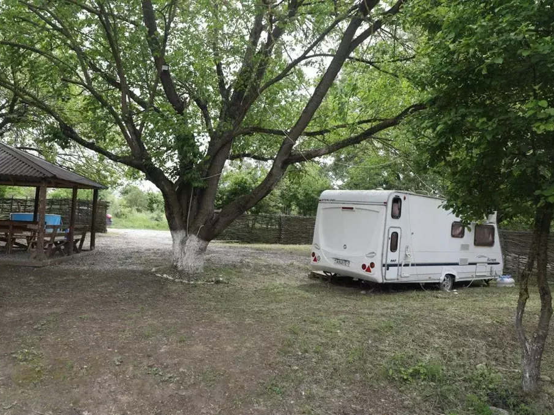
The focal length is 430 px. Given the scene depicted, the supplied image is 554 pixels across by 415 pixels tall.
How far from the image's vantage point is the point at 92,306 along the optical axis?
7.20m

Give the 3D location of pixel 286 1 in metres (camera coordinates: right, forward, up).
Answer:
(0.23, 10.11, 4.80)

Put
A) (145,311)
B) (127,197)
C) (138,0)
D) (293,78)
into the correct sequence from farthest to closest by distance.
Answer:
(127,197), (293,78), (138,0), (145,311)

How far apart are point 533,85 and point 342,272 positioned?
258 inches

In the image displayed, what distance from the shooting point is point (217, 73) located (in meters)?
11.0

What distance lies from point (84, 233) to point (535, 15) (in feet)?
46.1

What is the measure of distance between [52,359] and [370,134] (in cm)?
745

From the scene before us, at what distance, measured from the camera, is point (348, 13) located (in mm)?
9157

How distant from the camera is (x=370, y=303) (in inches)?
341

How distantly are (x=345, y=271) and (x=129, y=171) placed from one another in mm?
7578

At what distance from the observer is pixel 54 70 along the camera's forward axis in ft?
34.6

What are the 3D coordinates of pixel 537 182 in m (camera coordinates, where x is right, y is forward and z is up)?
(2.75, 4.55, 0.27)

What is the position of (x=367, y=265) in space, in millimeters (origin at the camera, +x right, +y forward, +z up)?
(2030, 9680, -1286)

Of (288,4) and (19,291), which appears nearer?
(19,291)

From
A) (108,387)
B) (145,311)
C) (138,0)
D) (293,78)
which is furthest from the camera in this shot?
(293,78)

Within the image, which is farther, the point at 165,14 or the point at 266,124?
the point at 266,124

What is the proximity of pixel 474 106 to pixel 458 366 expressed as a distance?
11.2 ft

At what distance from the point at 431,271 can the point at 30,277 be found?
30.7ft

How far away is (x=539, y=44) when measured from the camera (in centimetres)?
407

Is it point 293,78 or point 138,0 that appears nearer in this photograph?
point 138,0

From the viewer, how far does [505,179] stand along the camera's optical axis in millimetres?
4921

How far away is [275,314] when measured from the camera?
7333 millimetres

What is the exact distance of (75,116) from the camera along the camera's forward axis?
15.3 metres
